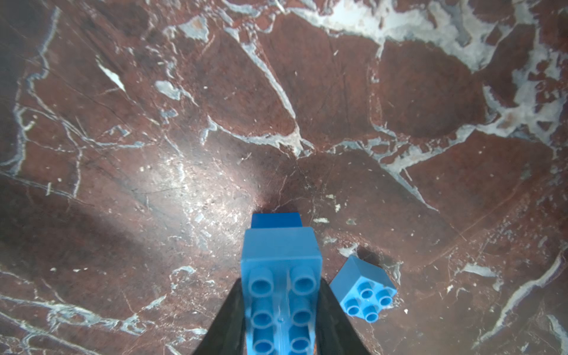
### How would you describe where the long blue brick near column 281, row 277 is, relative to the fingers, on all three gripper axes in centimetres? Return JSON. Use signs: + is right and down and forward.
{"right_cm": 0.0, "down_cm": -1.9, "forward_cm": -0.9}

